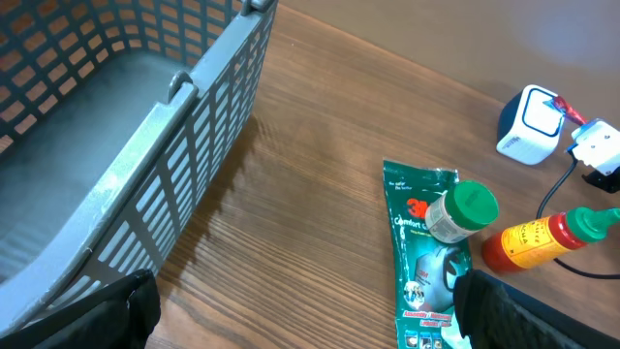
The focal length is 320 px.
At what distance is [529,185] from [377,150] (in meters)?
0.304

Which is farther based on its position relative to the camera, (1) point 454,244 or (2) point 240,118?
(1) point 454,244

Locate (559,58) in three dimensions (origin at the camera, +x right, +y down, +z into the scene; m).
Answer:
(0.468, -0.220, 0.588)

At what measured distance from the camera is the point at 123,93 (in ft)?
1.559

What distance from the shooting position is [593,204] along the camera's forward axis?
23.54 inches

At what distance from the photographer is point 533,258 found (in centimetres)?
41.7

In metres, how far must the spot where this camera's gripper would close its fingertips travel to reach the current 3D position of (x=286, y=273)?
0.334

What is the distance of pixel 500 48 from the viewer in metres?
0.611

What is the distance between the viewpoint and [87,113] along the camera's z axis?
44.7 cm

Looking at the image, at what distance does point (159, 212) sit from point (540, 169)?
0.678 metres

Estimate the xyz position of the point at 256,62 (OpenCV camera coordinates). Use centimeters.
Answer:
(-6.0, -12.2, 34.2)

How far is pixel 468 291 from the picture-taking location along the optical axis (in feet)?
0.309

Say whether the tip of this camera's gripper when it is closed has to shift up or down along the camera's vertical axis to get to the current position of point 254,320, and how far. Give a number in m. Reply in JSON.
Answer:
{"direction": "down", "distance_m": 0.142}

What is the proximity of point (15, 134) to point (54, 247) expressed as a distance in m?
0.363

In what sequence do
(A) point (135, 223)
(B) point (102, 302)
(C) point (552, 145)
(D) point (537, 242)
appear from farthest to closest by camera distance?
1. (C) point (552, 145)
2. (D) point (537, 242)
3. (A) point (135, 223)
4. (B) point (102, 302)

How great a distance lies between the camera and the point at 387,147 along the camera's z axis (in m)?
0.556

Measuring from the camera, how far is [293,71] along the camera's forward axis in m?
0.599

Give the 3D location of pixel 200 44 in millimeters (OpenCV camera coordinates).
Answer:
(-165, -193, 462)

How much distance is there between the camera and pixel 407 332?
392mm

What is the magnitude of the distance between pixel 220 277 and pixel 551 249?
1.374ft

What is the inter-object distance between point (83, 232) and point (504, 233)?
1.651ft

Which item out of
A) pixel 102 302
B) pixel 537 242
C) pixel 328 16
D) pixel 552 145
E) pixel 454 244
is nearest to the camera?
pixel 102 302

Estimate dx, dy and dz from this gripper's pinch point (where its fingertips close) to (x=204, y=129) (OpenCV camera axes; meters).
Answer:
(-0.091, -0.073, 0.174)

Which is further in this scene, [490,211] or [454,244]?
[454,244]

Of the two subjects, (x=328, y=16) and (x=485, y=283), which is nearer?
(x=485, y=283)

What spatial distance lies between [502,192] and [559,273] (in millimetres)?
153

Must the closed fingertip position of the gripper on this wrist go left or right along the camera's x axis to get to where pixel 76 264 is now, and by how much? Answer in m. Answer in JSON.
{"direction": "left", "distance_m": 0.114}
